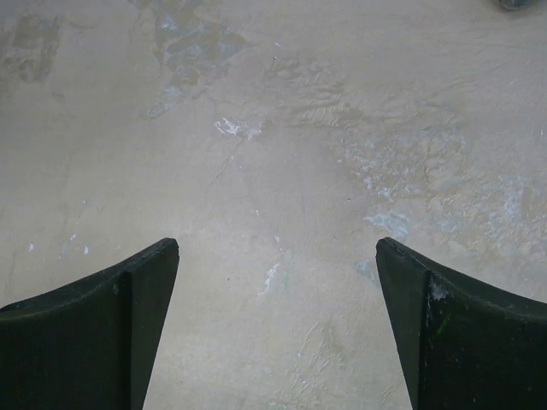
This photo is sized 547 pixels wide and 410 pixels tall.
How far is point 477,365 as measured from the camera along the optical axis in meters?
0.074

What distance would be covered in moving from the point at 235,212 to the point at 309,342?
0.119 m

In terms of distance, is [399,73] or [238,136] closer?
[399,73]

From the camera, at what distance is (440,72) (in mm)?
250

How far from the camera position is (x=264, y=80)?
290 millimetres

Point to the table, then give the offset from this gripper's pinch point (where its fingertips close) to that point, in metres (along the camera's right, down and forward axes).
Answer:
(278, 251), offset (0.000, 0.018, 0.119)

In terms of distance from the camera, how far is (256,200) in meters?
0.279

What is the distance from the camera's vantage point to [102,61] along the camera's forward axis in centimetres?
34.5

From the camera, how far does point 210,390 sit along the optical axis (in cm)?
27.0

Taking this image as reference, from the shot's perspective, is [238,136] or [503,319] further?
[238,136]

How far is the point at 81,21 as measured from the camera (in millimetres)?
361

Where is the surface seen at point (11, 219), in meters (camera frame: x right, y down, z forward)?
(-0.286, 0.010, 0.354)

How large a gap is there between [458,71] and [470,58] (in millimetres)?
12

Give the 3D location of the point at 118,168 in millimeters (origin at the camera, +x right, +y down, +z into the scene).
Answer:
(-155, -39, 322)

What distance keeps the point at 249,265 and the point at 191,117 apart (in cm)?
14.5

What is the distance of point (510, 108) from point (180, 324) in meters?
0.303

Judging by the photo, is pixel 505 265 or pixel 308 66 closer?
pixel 505 265

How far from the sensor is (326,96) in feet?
0.895
